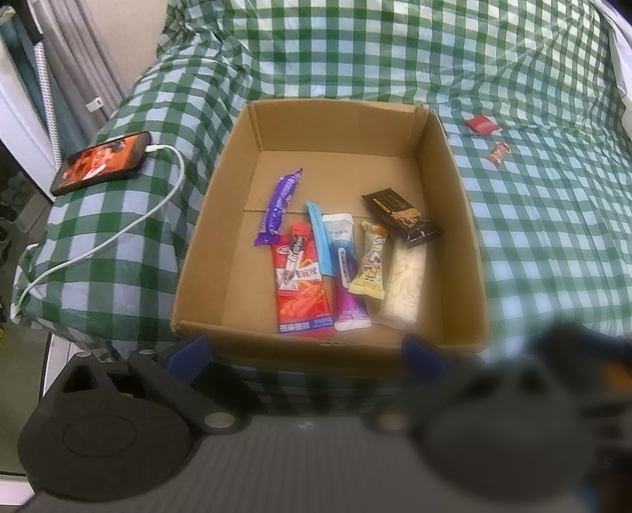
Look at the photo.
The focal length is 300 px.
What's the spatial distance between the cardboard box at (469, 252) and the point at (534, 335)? roughly 200 mm
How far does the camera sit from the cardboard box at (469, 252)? roughly 260 mm
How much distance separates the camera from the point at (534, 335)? roughly 312 mm
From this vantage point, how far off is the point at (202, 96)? roughly 433 mm
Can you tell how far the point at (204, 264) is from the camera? roughly 295 mm
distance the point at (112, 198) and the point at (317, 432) roughly 343 mm
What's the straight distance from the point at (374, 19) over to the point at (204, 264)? roughly 622 mm
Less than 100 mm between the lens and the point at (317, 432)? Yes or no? yes
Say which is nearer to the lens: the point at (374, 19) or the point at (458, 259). the point at (458, 259)
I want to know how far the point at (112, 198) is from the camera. roughly 283 mm
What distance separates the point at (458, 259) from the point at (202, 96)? roughly 475 mm
